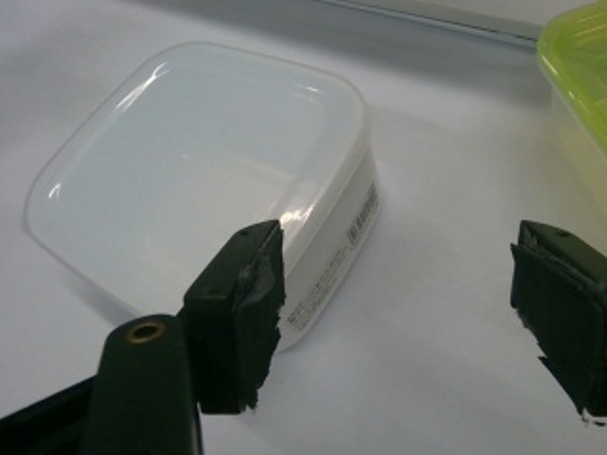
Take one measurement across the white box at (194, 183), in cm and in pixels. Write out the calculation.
Actual size ~ 13.7 cm
Edge pixels: (57, 150), (370, 227)
Size in the image = sqrt((370 - 57)**2 + (227 - 150)**2) = 322 px
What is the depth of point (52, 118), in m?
0.298
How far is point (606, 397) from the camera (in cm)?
7.0
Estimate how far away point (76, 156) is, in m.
0.171
